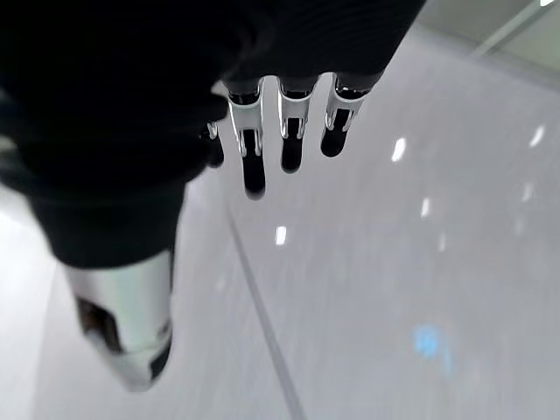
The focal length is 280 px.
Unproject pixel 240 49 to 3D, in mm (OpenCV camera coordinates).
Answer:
(-6, -41, 65)

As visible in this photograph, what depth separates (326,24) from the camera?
0.074 m

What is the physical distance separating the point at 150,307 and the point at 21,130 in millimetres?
46

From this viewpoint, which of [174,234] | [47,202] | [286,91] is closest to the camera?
[47,202]

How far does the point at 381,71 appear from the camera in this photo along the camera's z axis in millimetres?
100

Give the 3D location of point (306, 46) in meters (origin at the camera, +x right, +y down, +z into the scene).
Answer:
(0.012, -0.052, 0.081)

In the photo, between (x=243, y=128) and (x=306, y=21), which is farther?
(x=243, y=128)

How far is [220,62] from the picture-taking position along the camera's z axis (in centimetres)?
6.2

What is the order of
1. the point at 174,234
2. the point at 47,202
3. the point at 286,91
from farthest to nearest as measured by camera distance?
1. the point at 286,91
2. the point at 174,234
3. the point at 47,202

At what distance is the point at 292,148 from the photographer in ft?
0.584

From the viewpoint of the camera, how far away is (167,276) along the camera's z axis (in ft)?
0.233

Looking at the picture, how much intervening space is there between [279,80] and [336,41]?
5.1cm

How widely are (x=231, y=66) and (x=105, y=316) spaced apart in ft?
0.221

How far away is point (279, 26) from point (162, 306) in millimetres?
79

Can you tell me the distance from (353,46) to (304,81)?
3.1 cm

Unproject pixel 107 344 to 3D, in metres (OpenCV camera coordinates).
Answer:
(-0.042, 0.032, 0.073)

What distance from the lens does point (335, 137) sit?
0.537 feet

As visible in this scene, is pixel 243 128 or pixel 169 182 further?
pixel 243 128

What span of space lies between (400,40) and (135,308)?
0.109 metres

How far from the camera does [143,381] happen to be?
9.6cm

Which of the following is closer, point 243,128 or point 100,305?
point 100,305

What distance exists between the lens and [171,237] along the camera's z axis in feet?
0.225

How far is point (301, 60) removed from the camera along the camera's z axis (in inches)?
3.41
